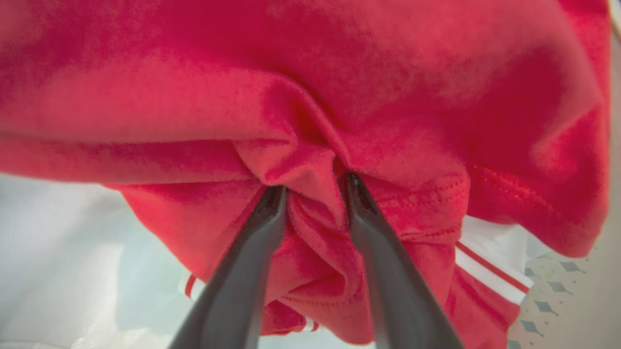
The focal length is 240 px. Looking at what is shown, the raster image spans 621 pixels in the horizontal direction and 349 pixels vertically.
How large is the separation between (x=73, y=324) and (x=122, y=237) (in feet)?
0.19

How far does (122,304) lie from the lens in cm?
13.9

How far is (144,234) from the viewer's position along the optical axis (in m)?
0.14

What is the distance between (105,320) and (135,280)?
2.9 centimetres

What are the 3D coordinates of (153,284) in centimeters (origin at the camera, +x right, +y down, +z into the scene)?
(-10.1, 6.5, 14.5)

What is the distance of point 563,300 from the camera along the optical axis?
0.10m

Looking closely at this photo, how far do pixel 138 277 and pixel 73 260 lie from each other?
0.116ft

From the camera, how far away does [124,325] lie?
0.456ft

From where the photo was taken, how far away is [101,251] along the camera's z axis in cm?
12.6

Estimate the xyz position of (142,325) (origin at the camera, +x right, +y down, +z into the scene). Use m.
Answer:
(-0.107, 0.090, 0.142)

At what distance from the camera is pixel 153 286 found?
14.5 centimetres

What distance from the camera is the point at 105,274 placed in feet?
0.43

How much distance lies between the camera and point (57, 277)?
114 mm

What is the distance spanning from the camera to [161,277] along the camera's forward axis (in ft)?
0.48

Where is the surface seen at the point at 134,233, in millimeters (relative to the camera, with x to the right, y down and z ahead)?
(-103, 29, 133)

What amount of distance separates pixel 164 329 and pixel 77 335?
0.05 m
